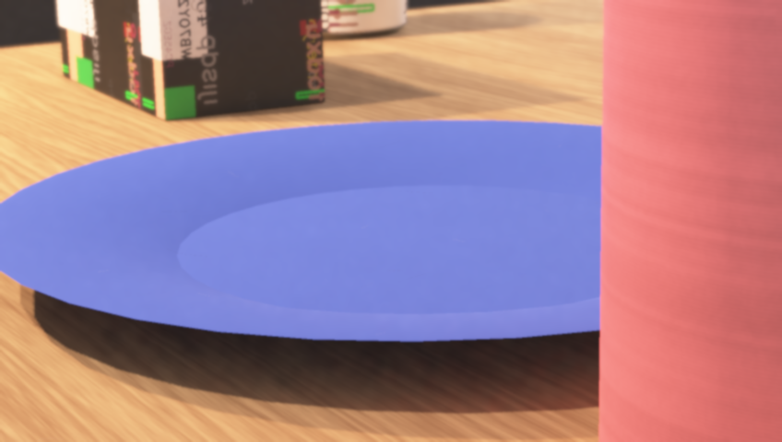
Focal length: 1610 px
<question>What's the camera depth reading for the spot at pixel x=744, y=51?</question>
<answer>225 mm</answer>
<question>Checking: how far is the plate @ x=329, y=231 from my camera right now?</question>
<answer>424 mm</answer>
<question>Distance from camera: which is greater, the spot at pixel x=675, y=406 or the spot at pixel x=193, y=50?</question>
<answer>the spot at pixel x=193, y=50</answer>
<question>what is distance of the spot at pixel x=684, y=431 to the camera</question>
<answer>245 mm</answer>
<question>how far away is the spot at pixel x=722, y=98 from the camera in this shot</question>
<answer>229 mm</answer>
